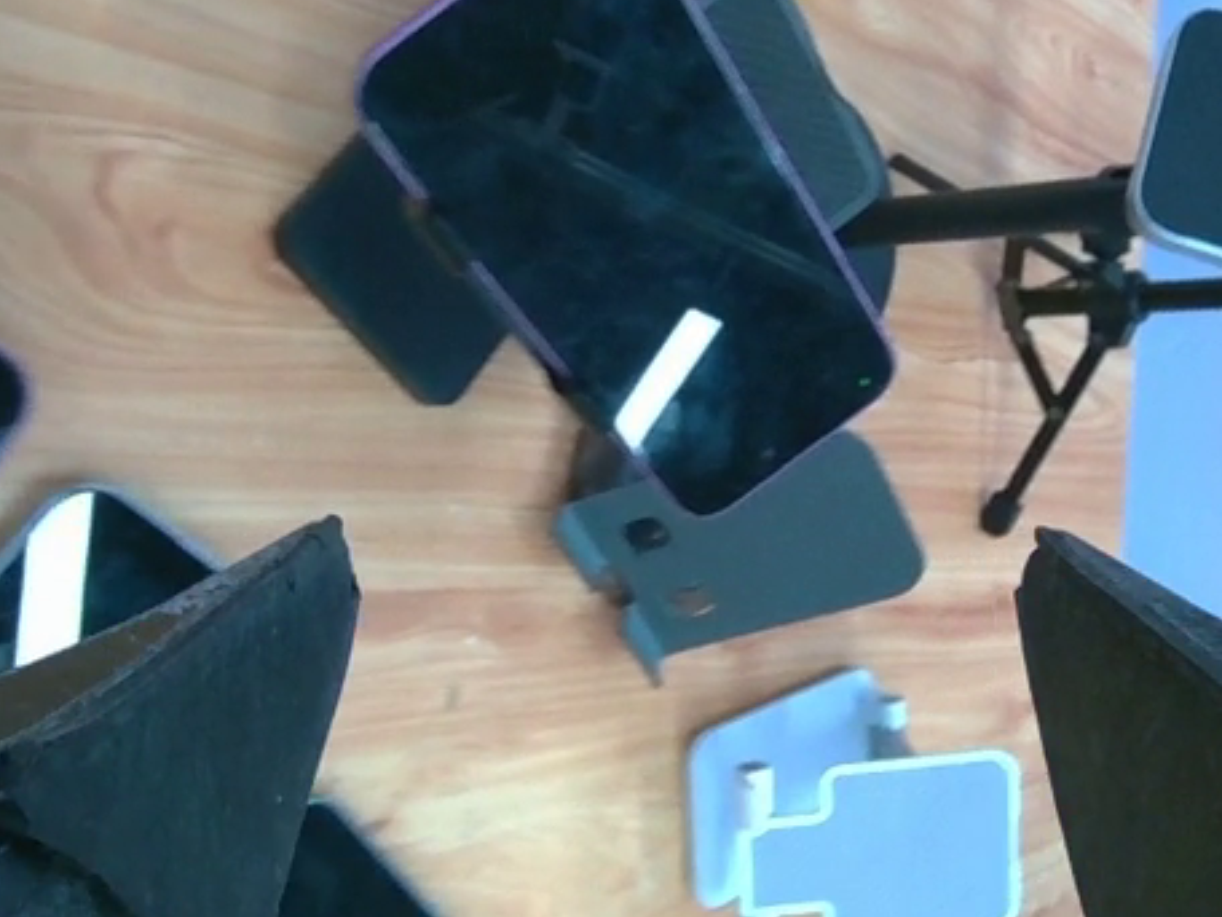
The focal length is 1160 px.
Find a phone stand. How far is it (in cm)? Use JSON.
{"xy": [861, 835], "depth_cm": 38.5}
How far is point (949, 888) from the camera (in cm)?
39.1
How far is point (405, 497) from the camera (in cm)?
32.9
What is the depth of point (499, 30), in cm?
23.1
